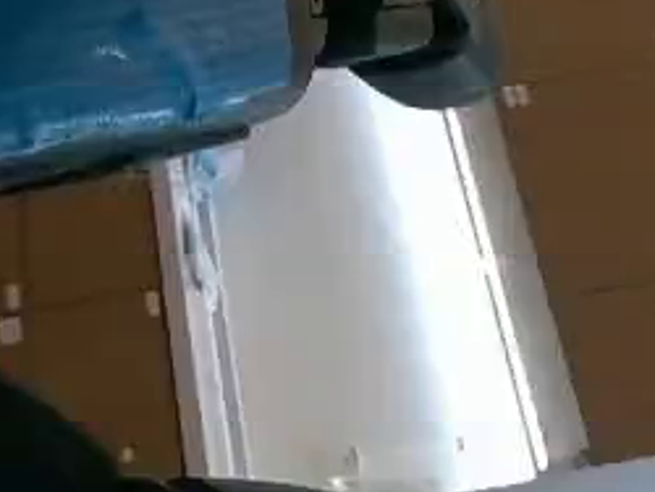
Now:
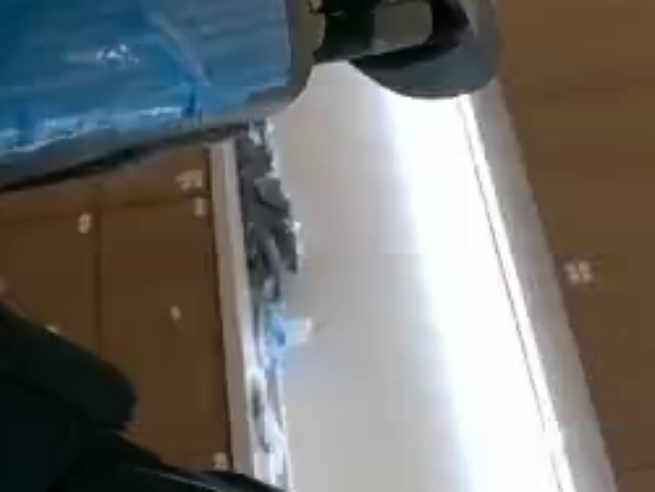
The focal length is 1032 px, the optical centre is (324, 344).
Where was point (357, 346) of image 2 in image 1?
[291, 178]
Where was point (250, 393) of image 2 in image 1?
[180, 229]
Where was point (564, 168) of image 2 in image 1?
out of view
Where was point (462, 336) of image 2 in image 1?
[398, 164]
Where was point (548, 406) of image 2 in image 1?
[485, 235]
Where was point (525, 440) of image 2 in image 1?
[462, 270]
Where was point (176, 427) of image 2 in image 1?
[108, 269]
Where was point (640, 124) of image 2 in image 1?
out of view
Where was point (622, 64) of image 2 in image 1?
out of view
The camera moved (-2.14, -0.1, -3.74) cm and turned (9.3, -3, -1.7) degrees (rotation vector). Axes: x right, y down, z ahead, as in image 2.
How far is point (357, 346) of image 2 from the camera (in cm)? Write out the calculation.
In image 1: (291, 178)
Lens distortion: small
Corrected for the turn = (291, 178) rotated by (-9.3, 3, 1.7) degrees = (348, 347)
Disparity in x = 348 − 357 = -9 px, too small to triangulate
Depth by eye ≈ 240.2 cm
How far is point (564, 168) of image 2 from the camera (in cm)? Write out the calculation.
In image 1: out of view, so can't triangulate
Depth by eye ≈ 228.8 cm
